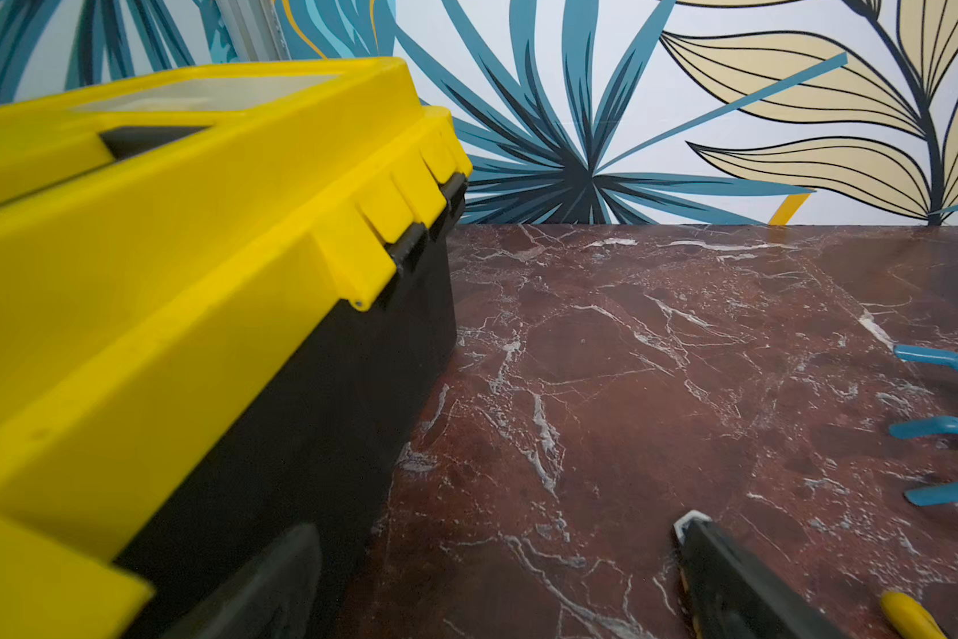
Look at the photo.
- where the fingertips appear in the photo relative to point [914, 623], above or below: Above.
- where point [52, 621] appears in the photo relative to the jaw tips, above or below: Below.
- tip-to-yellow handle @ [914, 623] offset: 6 inches right, then 3 inches down, then 1 inch forward.
